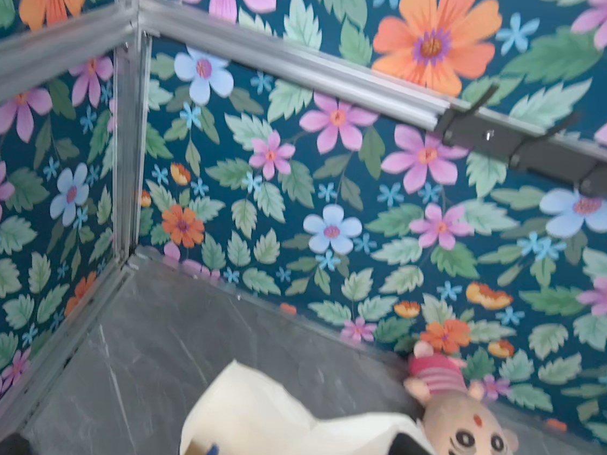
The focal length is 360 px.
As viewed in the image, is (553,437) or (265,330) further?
(553,437)

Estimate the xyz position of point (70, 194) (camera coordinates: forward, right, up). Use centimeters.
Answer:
(47.2, -34.3, 4.7)

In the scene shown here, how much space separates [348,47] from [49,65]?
343 mm

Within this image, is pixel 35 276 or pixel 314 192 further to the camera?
pixel 314 192

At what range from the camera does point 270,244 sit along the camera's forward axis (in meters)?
0.654

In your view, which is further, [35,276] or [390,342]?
[390,342]

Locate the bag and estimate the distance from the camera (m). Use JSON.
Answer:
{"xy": [274, 426], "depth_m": 0.312}

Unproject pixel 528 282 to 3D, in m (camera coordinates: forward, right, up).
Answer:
(0.622, 0.313, -0.078)

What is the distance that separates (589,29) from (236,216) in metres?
0.463

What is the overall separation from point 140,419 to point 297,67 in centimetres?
49.1

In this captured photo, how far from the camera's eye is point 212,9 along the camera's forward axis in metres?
0.472

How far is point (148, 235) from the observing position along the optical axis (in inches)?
27.06

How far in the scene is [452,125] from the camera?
19.29 inches

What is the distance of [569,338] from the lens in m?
0.663

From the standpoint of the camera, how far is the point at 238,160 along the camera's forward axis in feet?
1.891

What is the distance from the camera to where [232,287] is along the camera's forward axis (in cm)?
70.3

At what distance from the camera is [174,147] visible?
22.78 inches

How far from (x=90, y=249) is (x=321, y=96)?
44.7 cm
